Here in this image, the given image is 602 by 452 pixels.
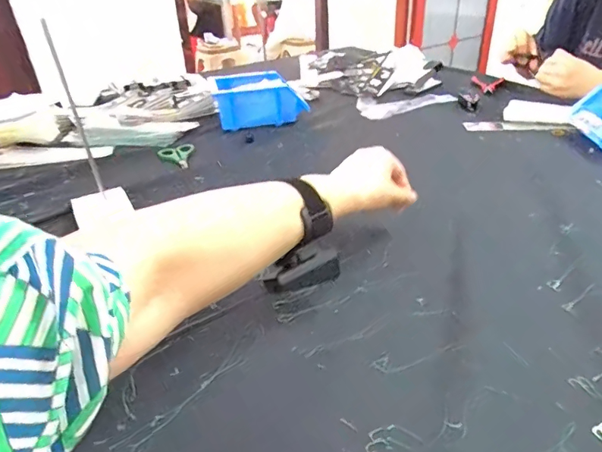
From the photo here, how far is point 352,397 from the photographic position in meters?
0.358

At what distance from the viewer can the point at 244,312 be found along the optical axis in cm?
40.9

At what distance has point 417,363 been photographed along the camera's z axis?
380 mm

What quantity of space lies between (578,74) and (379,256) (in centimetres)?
63.4

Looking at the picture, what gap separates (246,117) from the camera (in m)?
0.881

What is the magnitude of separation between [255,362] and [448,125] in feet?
2.129

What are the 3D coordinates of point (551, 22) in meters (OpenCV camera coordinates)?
(0.615, -0.500, 1.112)

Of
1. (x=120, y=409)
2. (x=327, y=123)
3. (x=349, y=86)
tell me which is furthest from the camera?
(x=349, y=86)

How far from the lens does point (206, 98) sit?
0.946 meters

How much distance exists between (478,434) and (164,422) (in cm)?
23.2

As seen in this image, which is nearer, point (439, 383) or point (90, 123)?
point (439, 383)

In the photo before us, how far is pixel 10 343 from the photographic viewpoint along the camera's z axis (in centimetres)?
18.9

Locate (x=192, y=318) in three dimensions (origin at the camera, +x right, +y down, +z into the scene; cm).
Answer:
(-9.0, 7.7, 37.8)

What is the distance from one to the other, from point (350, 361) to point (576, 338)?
0.199 meters

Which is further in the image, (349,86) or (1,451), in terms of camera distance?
(349,86)

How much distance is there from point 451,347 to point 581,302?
15.1 centimetres

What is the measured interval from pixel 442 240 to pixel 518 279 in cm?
10.1

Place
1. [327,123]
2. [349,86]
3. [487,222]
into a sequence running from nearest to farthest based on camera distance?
[487,222] < [327,123] < [349,86]

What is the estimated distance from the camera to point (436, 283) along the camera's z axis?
18.29 inches

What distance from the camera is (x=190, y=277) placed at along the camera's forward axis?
1.006ft

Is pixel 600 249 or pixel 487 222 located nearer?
pixel 600 249

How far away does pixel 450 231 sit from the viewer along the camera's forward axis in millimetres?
560

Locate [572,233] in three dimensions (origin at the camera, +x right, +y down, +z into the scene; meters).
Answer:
(0.313, 0.009, 0.522)
